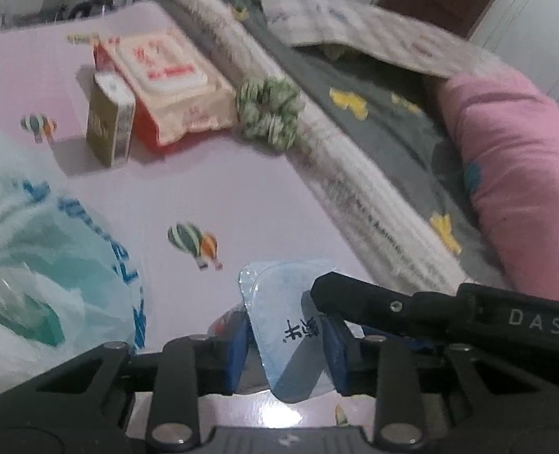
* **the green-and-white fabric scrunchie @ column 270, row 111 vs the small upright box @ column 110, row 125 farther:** the green-and-white fabric scrunchie
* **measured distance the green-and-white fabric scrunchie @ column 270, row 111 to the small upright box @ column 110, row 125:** 17.8 centimetres
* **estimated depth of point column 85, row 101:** 38.6 centimetres
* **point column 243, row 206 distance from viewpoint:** 36.8 centimetres
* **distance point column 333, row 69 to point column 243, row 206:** 35.9 centimetres
